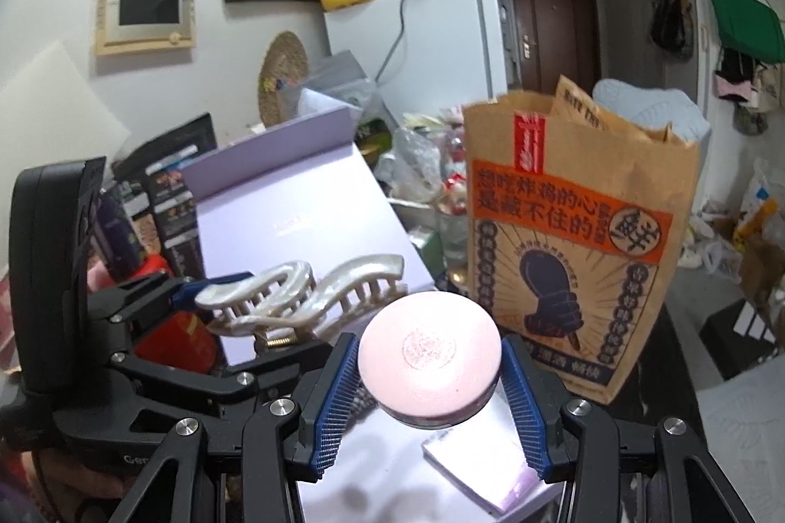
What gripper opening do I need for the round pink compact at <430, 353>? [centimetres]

about 4.7 centimetres

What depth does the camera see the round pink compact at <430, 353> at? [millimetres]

about 108 millimetres

